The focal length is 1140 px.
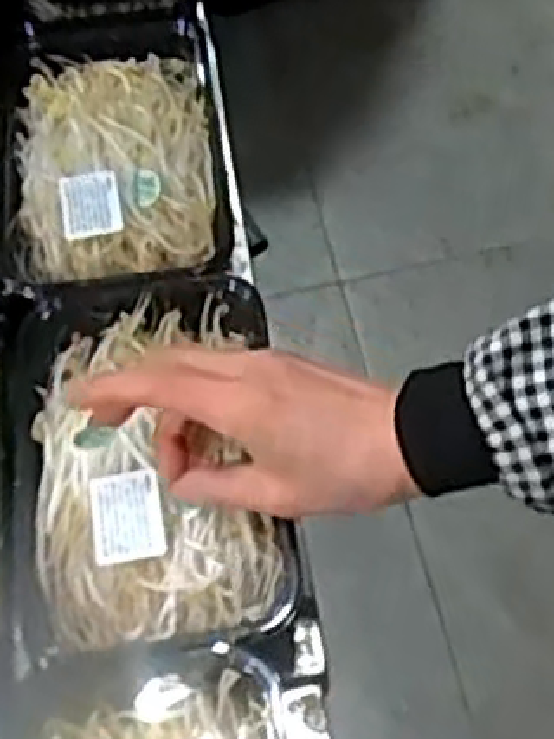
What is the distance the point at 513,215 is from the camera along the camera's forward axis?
1657mm

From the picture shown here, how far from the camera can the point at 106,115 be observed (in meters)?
0.66

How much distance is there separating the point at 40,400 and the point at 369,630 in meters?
0.90

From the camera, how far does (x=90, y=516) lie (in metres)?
0.54

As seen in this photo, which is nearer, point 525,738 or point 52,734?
point 52,734

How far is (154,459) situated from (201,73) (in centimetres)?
26.5

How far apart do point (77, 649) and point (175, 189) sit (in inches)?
9.54

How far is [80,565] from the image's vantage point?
1.781 feet

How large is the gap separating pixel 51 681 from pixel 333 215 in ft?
4.04

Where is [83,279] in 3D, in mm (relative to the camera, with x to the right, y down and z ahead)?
(-101, -48, 609)

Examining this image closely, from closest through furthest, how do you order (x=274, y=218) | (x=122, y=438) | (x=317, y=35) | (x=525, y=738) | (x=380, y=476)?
(x=380, y=476) < (x=122, y=438) < (x=525, y=738) < (x=274, y=218) < (x=317, y=35)

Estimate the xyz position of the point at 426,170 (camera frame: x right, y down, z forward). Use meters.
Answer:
(0.226, -0.300, 1.696)

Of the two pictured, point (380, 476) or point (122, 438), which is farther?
point (122, 438)

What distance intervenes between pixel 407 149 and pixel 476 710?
0.79 metres

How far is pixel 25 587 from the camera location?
0.54 m

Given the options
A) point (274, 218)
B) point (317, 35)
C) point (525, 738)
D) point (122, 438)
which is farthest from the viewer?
point (317, 35)

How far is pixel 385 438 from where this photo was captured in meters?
0.49

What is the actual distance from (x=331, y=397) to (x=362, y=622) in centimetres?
95.9

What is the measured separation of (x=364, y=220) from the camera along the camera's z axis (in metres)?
1.68

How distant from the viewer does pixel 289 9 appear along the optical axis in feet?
6.77

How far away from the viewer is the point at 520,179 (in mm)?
1665

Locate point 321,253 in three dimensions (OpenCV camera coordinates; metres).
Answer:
(0.064, -0.170, 1.663)
